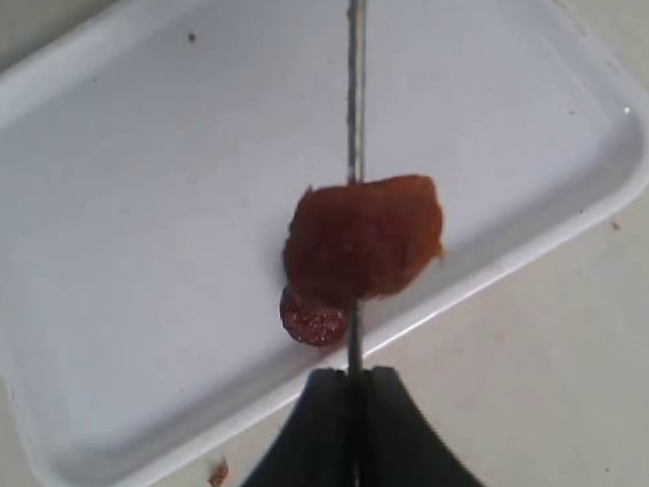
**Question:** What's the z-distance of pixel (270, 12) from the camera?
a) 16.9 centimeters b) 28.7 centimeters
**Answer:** b

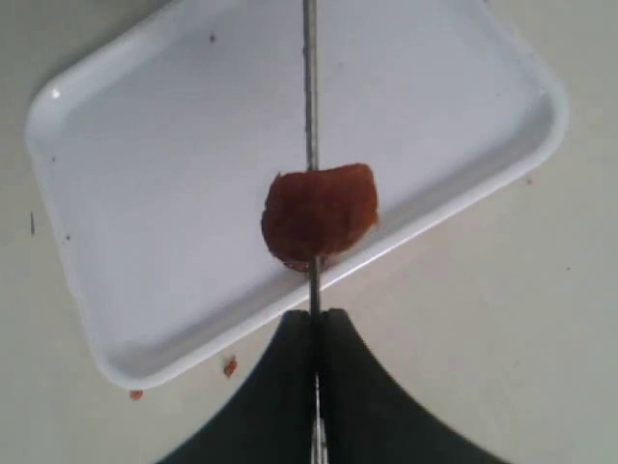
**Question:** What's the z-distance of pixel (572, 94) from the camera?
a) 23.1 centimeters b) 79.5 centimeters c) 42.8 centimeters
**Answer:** a

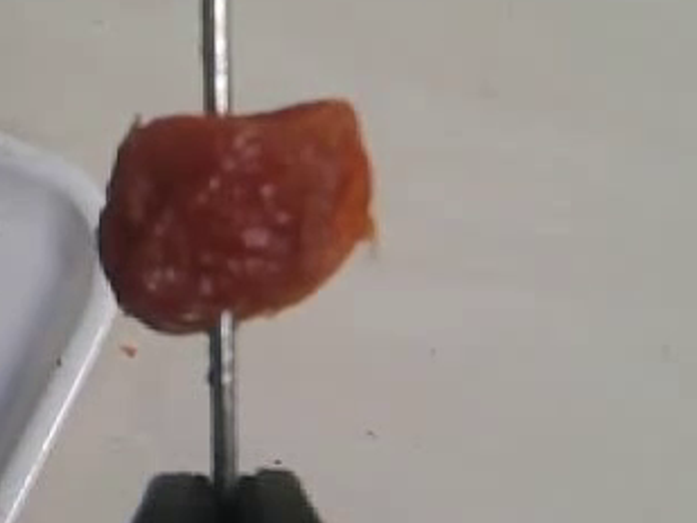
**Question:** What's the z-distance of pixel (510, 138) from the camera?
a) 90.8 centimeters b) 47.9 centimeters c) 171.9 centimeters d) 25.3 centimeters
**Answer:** d

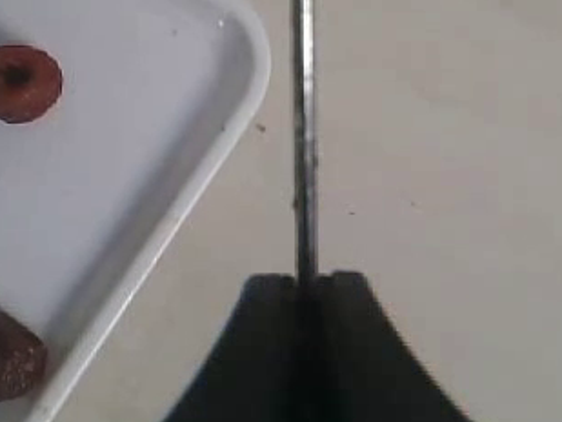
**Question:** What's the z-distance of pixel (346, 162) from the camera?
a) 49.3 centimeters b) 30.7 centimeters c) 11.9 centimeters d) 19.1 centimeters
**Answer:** b

